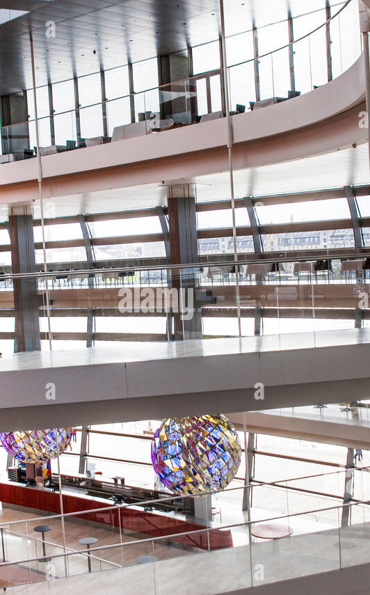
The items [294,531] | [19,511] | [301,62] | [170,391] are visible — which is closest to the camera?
[170,391]

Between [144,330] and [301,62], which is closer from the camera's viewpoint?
[144,330]

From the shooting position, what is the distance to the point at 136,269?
7921mm

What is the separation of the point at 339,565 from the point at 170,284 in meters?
4.03

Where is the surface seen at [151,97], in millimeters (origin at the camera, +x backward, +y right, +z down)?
(-14317, -676, -3961)

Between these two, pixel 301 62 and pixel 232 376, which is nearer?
pixel 232 376

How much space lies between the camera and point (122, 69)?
18.6 m

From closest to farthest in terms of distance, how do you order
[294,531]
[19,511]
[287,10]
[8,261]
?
1. [294,531]
2. [287,10]
3. [19,511]
4. [8,261]

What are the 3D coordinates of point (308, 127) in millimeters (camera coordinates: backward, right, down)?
(-11182, 1891, -2611)

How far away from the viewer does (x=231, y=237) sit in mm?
20073

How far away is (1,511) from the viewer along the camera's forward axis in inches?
729

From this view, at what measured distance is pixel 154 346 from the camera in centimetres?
819

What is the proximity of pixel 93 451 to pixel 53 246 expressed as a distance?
6.93 metres

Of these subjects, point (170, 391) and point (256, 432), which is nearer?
point (170, 391)

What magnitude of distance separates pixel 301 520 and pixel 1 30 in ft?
32.5

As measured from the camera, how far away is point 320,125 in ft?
36.2

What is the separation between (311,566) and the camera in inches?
336

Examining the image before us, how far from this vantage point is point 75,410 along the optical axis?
7.30 meters

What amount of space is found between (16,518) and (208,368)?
12358mm

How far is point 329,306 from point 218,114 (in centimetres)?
564

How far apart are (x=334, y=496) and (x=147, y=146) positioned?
7145mm

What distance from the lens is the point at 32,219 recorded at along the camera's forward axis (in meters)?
19.0
